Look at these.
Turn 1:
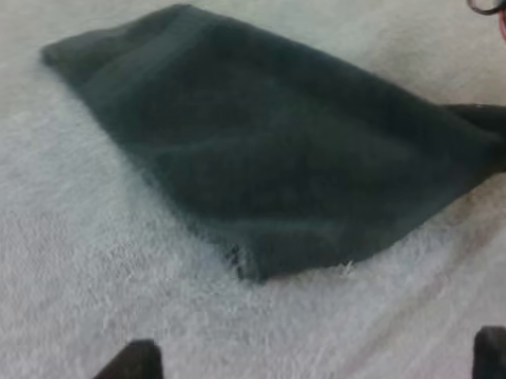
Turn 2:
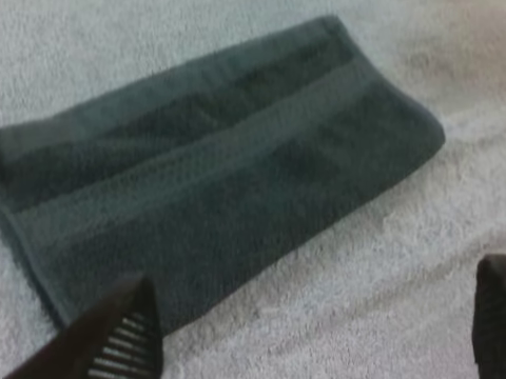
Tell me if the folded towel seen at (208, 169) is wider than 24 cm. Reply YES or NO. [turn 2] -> NO
